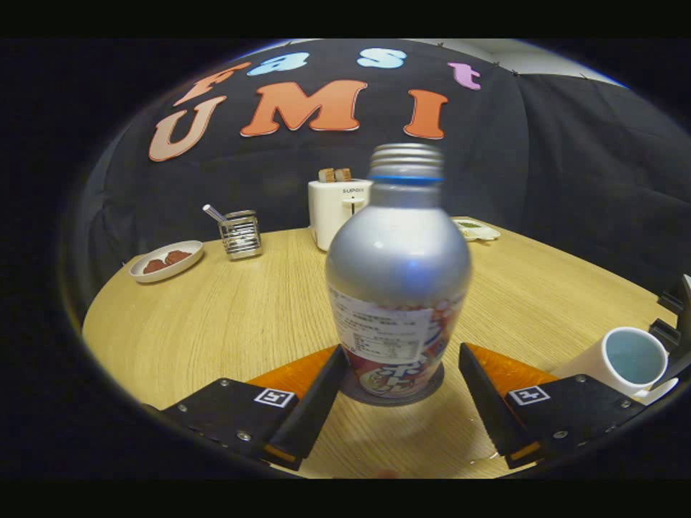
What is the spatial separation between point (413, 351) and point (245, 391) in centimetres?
8.1

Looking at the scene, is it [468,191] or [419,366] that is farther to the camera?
[468,191]

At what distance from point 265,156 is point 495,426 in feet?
2.340

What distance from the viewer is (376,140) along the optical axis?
1.927ft

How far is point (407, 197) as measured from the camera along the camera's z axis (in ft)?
0.284

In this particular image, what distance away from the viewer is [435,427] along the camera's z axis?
0.111m

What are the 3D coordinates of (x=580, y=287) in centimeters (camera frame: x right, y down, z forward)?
(37.0, 4.9, 23.4)

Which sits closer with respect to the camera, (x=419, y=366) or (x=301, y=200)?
(x=419, y=366)

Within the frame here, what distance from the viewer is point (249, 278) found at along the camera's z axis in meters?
0.349

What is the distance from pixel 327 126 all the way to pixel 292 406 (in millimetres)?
678

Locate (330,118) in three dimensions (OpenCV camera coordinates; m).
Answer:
(-0.064, -0.440, 0.539)

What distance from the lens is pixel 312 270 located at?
0.360 m

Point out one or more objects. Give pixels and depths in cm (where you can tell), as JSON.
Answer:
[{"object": "bottle", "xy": [397, 288], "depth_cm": 8.3}, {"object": "toaster", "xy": [335, 208], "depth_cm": 38.8}, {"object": "dark coaster", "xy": [432, 388], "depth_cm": 14.4}, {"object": "cup", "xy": [624, 362]}]

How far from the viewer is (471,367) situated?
0.106 m

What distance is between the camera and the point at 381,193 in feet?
0.299

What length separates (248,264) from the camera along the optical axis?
0.399m

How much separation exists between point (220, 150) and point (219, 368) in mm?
637
